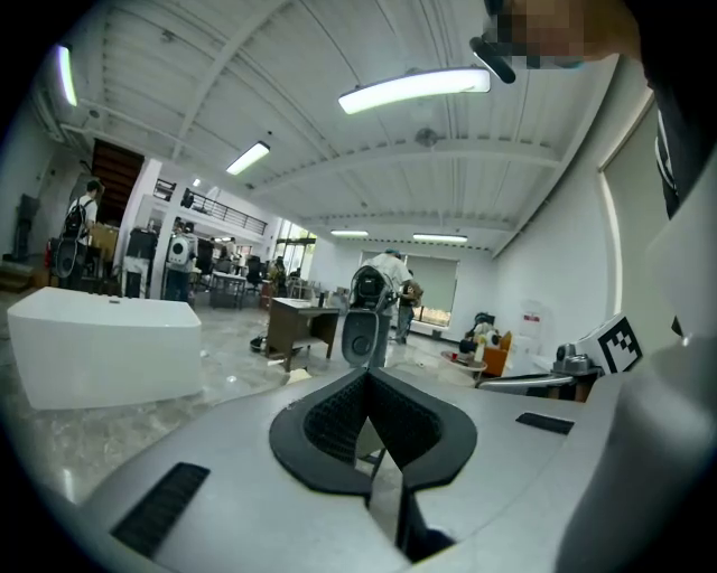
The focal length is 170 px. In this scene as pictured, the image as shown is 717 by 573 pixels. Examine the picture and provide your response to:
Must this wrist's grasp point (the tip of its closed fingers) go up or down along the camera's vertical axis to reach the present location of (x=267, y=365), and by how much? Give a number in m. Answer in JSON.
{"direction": "down", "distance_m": 0.859}

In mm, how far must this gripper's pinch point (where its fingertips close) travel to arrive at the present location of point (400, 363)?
2892

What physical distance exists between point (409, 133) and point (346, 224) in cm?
296.5

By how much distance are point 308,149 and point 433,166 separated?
70.53 inches

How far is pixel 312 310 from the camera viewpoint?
1.83m

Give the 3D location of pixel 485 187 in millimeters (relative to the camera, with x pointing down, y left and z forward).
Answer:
(-1489, -1827, 2032)

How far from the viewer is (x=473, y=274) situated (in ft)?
15.29

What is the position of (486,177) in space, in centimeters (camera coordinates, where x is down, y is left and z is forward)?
(-151.9, -170.6, 182.7)

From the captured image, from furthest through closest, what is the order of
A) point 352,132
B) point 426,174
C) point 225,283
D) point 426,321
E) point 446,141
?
1. point 426,321
2. point 225,283
3. point 426,174
4. point 352,132
5. point 446,141

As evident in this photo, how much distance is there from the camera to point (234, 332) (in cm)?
219.5

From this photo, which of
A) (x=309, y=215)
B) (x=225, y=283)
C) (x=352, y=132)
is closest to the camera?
(x=352, y=132)

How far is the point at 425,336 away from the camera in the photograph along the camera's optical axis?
203.08 inches

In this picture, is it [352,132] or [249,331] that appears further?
[249,331]

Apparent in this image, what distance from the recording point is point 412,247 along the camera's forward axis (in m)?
5.43

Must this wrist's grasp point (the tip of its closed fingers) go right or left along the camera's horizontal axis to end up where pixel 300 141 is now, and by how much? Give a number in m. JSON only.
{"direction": "left", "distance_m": 0.896}

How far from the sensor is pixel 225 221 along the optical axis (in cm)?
390.7

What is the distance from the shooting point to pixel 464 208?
277.0cm

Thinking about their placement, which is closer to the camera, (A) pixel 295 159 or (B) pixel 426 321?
(A) pixel 295 159

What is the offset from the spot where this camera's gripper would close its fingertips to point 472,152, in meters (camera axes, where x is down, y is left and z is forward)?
(-1.468, -1.132, 1.233)

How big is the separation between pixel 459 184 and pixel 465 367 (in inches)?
100.92

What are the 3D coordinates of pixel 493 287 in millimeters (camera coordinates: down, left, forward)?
(42, -3815, 4330)

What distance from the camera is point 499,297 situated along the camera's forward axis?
3.69 meters

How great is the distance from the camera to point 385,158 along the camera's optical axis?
70.88 inches

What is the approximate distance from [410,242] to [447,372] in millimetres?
4224

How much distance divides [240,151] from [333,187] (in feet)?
5.88

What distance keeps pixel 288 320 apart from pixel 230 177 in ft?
11.53

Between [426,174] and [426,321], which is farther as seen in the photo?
[426,321]
